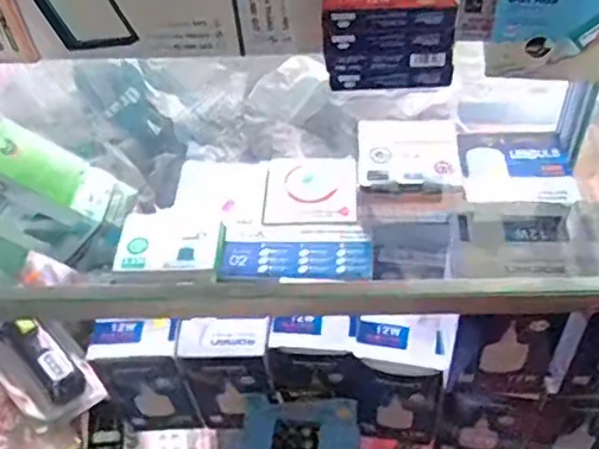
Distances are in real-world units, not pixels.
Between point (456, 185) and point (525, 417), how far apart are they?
0.235 metres

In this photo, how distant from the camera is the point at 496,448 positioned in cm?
68.3

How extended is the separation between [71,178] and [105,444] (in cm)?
30.1

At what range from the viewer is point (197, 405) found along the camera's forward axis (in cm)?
70.4

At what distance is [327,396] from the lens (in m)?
0.664

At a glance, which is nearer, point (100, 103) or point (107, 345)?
point (107, 345)

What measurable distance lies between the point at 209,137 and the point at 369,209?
76.8 cm

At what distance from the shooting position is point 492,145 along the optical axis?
2.414ft

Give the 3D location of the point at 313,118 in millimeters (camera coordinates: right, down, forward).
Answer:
(30, -227, 1401)

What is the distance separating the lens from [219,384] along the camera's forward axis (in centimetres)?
67.1

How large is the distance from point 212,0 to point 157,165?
2.914ft

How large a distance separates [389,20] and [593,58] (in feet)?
0.536

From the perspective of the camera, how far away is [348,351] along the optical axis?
2.025 ft

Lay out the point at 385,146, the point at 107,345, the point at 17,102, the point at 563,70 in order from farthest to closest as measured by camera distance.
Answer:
the point at 17,102, the point at 385,146, the point at 107,345, the point at 563,70

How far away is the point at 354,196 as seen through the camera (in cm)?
73.5

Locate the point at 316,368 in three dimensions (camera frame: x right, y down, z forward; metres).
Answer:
(0.017, 0.142, 0.649)

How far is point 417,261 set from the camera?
71.7 centimetres

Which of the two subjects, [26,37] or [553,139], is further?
[553,139]

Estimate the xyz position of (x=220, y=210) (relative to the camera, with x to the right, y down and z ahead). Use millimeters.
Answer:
(-88, -15, 745)

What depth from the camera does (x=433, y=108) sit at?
1423 mm

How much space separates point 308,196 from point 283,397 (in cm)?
22.2

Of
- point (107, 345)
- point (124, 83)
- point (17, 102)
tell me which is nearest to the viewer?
point (107, 345)
